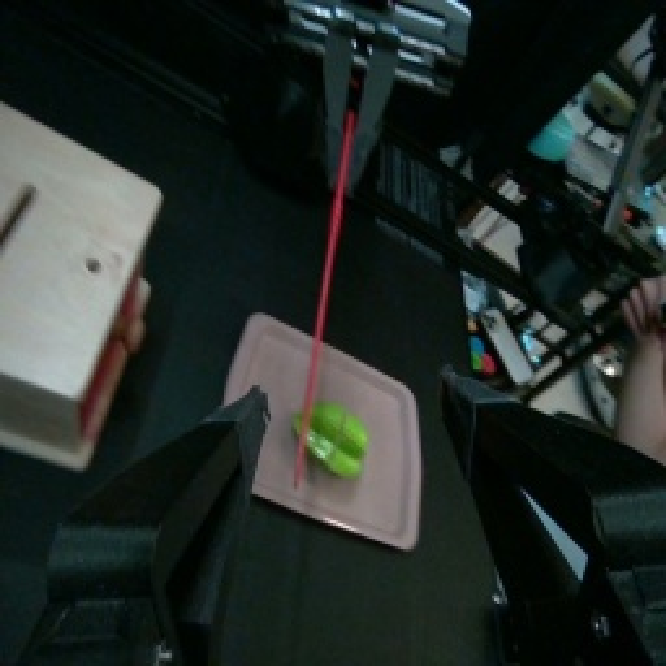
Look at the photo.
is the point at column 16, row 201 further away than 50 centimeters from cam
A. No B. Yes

A.

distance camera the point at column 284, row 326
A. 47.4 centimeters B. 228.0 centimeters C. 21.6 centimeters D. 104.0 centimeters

A.

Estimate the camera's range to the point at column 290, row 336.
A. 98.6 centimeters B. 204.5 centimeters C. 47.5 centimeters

C.

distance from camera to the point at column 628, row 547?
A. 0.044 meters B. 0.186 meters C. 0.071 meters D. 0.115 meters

C.

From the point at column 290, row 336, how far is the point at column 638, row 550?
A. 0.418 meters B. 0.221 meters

A.

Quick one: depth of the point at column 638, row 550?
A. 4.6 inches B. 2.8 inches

B.

